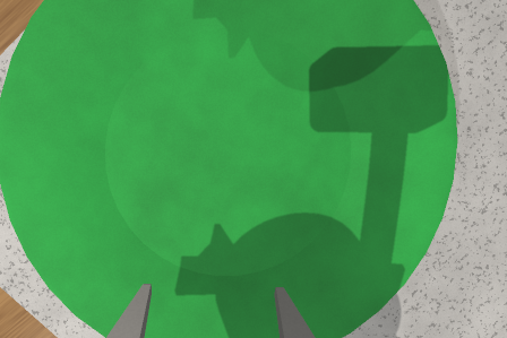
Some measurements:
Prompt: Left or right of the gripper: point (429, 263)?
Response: Right

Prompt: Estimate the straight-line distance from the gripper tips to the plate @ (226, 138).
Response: Around 11.1 cm

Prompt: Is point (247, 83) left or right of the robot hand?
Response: Right

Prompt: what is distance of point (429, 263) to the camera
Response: Around 26.1 cm

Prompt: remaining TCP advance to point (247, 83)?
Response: Around 12.5 cm

